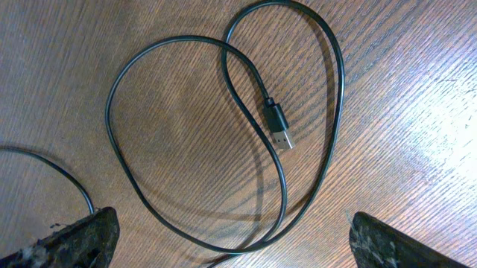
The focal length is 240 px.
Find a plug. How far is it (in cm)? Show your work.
Pixel: (277, 123)
Opposite edges: (268, 98), (286, 149)
Size in pixels = √((286 - 268)² + (149 - 98)²) = 54 px
Physical size ≈ 3.6 cm
Distance = focal length · physical size / size in pixels = 240 · 3.6 / 54 = 16.0 cm
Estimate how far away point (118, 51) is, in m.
0.17
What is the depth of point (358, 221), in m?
0.09
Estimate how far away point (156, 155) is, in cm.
19.0
